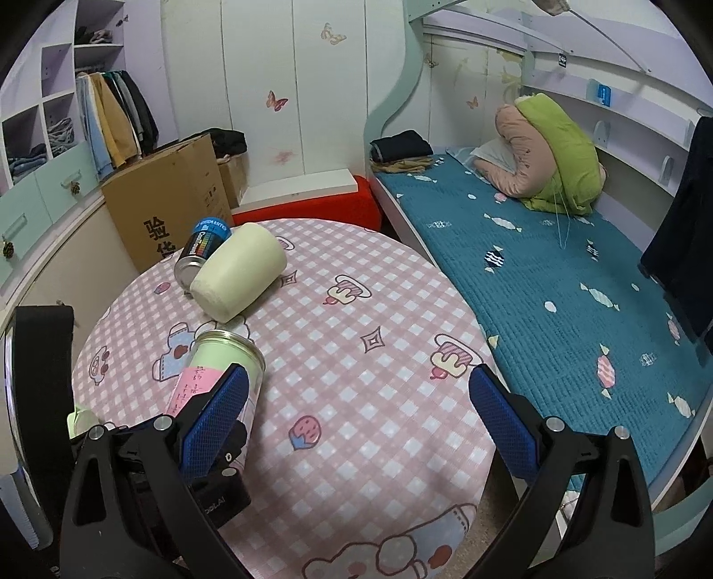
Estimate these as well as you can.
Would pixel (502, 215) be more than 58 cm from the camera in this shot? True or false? True
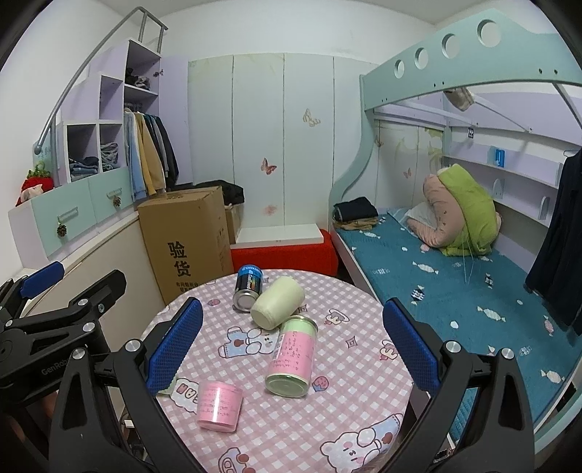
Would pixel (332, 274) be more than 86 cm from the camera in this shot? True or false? True
